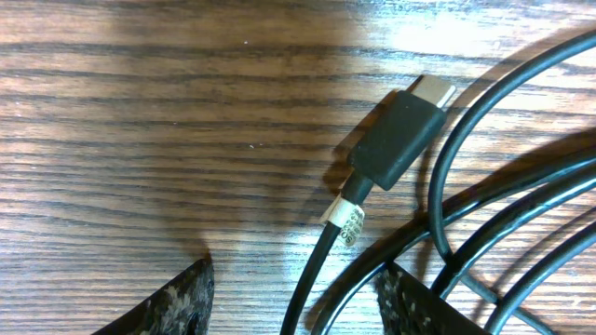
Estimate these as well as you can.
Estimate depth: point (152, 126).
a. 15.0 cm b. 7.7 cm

b. 7.7 cm

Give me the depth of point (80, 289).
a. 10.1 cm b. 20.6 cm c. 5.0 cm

a. 10.1 cm

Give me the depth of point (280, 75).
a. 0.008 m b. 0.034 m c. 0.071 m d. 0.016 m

c. 0.071 m

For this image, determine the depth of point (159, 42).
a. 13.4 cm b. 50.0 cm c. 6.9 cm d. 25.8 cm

c. 6.9 cm

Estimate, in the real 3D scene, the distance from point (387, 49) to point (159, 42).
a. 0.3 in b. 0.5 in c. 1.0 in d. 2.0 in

d. 2.0 in

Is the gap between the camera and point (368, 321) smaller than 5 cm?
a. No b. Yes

a. No

